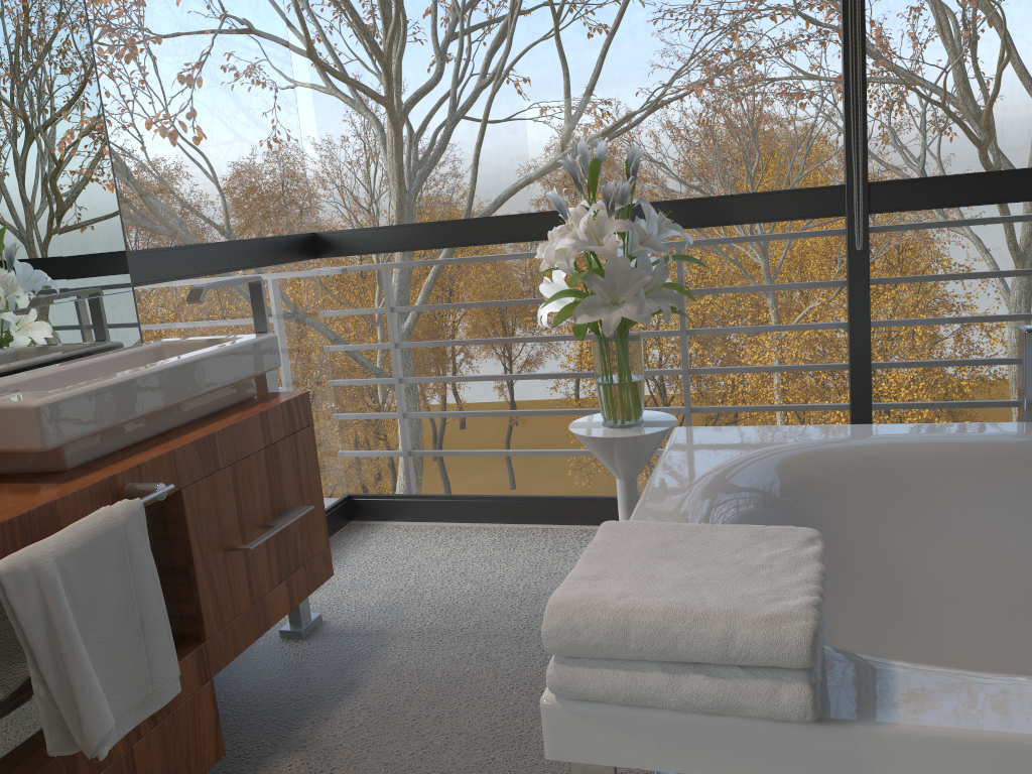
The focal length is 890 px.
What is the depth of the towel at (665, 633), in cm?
115.5
